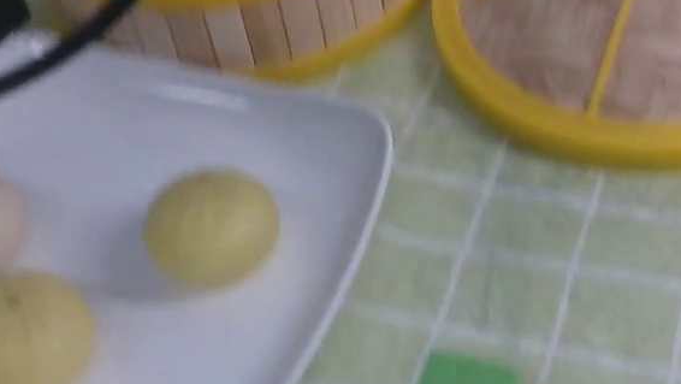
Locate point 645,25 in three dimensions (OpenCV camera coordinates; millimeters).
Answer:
(146, -80, 514)

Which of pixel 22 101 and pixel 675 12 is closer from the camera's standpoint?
pixel 675 12

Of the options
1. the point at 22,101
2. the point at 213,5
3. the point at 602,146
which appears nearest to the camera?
the point at 602,146

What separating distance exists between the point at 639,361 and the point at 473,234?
9.6cm

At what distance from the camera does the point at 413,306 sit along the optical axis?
1.505 ft

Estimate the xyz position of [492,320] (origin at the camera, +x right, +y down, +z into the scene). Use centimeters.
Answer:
(6.3, 5.3, 44.7)

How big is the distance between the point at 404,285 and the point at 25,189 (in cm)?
19.3

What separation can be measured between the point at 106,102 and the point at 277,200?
0.12 meters

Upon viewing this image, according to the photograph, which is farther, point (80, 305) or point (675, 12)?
point (675, 12)

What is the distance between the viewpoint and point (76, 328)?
450mm

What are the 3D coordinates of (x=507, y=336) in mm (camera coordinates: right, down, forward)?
(68, 59, 440)

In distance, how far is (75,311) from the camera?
45.5 centimetres

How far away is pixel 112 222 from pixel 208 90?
8.3 centimetres

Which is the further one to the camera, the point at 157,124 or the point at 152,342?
the point at 157,124

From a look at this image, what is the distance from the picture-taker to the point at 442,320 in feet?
1.48

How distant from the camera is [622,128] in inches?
19.15

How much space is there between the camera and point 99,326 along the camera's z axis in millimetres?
474

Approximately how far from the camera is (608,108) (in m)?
0.49

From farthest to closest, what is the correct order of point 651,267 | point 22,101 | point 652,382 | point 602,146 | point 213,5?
point 22,101 → point 213,5 → point 602,146 → point 651,267 → point 652,382

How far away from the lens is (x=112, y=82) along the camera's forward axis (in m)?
0.57

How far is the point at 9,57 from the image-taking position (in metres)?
0.58

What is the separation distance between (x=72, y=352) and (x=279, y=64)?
0.19 metres

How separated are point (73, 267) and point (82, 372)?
0.06 meters
